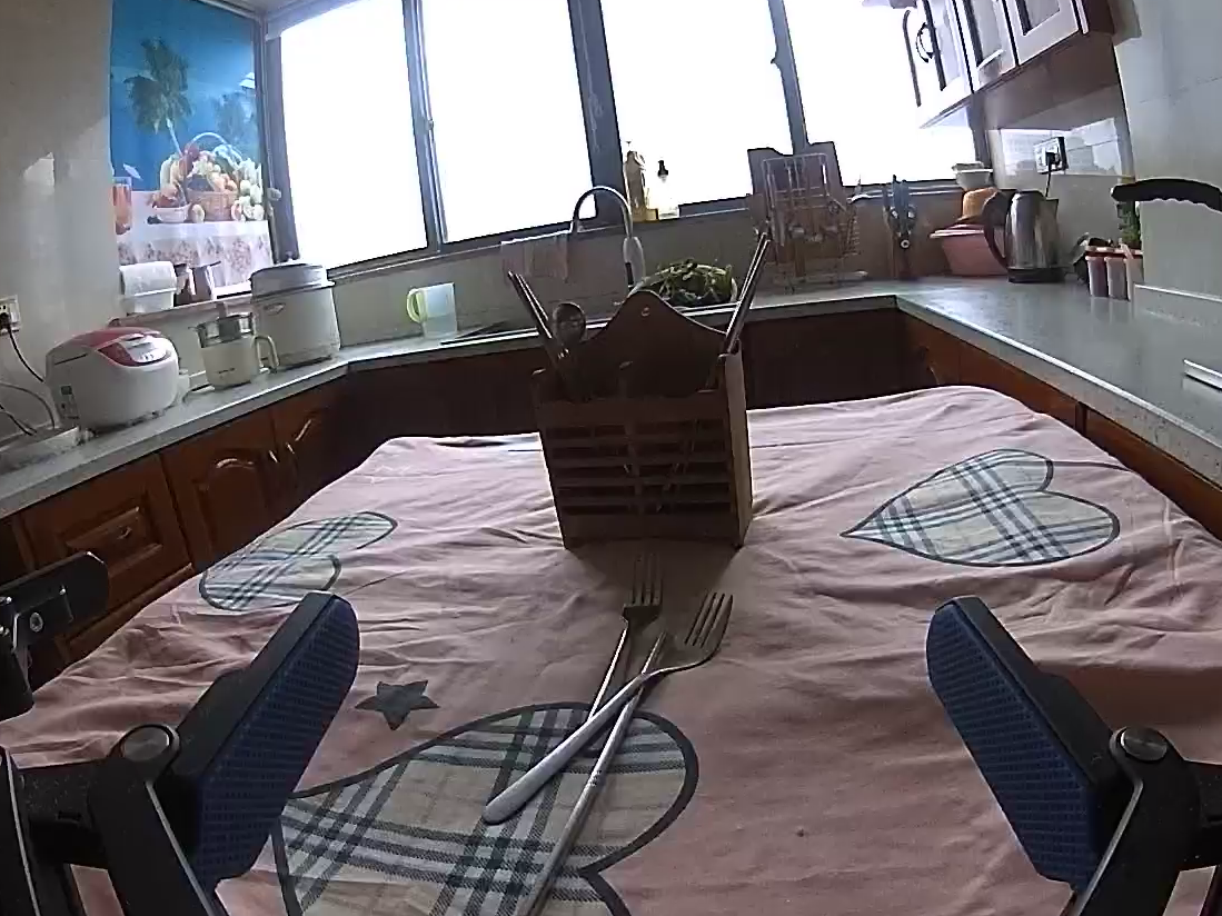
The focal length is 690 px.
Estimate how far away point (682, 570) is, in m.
0.452
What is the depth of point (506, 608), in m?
0.428
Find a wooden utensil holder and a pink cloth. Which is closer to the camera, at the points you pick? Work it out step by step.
Wooden utensil holder: pixel (633, 467), depth ≈ 49.3 cm
Pink cloth: pixel (836, 908), depth ≈ 17.6 cm
Compare the depths: 17.6 < 49.3
Closer to the camera: pink cloth
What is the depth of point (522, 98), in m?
2.266
